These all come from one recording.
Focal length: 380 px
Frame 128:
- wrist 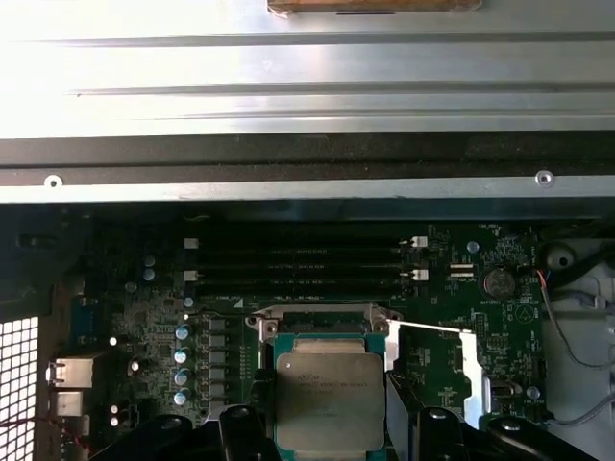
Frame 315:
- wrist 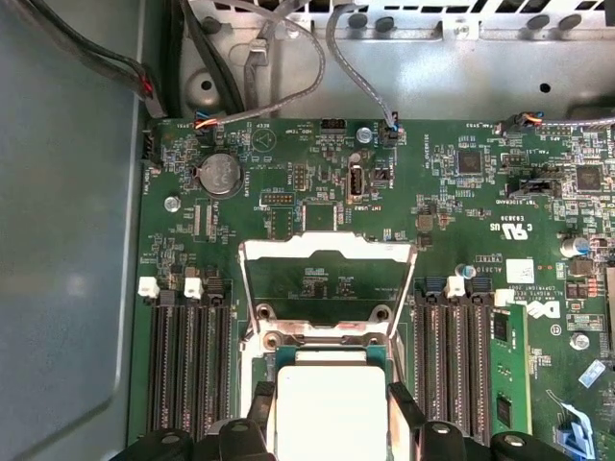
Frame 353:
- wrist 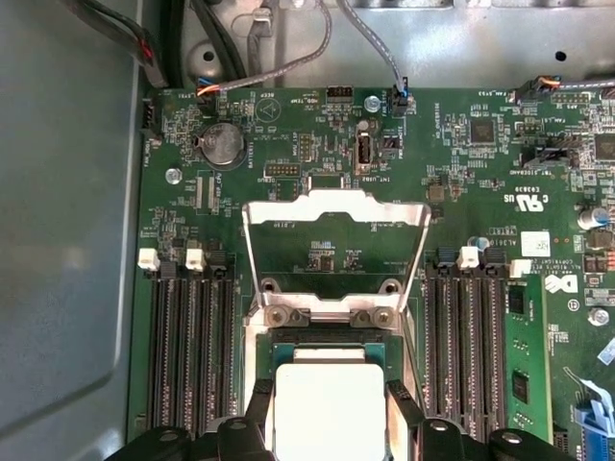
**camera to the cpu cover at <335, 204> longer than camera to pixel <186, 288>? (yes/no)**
No.

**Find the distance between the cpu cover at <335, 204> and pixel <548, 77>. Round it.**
12 centimetres.

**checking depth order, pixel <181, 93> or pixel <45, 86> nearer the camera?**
Pixel <45, 86>.

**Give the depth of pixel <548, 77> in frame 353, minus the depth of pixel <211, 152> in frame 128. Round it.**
6 centimetres.

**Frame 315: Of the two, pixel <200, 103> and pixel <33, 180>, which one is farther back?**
Pixel <200, 103>.

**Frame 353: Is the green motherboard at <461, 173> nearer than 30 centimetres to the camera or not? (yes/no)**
Yes.

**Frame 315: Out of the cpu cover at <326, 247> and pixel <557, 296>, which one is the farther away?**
Pixel <557, 296>.

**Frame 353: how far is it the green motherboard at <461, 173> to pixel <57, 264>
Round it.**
17 centimetres.

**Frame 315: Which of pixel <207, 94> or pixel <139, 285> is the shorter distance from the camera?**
Pixel <139, 285>.

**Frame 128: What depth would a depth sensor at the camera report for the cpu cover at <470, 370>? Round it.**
19 centimetres.

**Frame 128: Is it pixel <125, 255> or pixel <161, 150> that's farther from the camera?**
Pixel <125, 255>.

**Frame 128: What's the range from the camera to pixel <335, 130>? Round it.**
28 centimetres.

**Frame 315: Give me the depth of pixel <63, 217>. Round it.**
14 centimetres.

